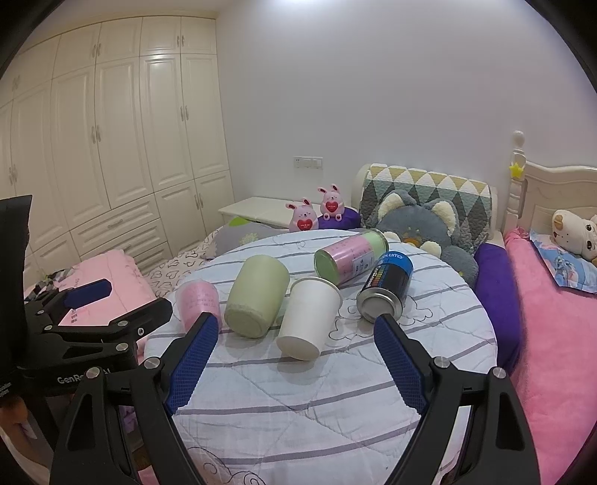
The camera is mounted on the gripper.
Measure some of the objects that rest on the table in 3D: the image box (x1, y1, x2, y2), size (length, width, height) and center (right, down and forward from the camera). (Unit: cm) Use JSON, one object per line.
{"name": "white paper cup", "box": [276, 277, 343, 360], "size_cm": [8.4, 6.2, 6.0], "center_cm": [1.7, 9.6, 26.4]}

